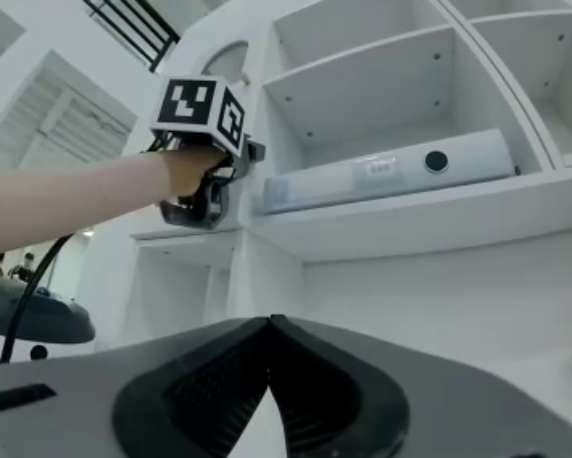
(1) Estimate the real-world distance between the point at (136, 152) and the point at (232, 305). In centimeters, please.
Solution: 132.0
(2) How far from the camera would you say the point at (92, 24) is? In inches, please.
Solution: 41.6
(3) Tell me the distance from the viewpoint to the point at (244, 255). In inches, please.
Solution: 13.5
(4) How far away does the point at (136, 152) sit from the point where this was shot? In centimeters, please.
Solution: 122.2
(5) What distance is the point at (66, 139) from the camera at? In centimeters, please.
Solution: 188.0
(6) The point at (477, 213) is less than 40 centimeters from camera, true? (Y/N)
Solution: Y
